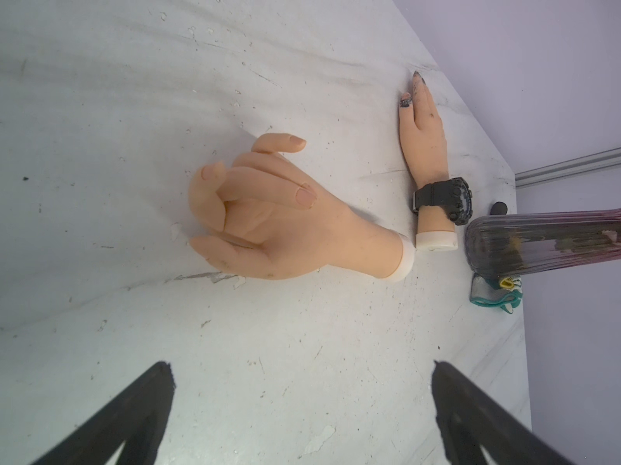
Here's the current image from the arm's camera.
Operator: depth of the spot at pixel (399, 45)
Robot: 39.8 cm.
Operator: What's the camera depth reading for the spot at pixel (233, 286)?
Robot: 19.0 cm.
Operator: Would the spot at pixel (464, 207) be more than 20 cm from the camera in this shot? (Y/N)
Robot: Y.
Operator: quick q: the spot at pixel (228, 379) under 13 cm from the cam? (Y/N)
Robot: N.
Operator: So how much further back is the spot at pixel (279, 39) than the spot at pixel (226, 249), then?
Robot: 9.4 cm.
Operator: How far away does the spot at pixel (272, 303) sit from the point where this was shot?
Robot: 20.9 cm.
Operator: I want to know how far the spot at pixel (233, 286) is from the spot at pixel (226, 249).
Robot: 4.7 cm.
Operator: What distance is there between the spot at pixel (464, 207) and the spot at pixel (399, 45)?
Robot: 25.8 cm.
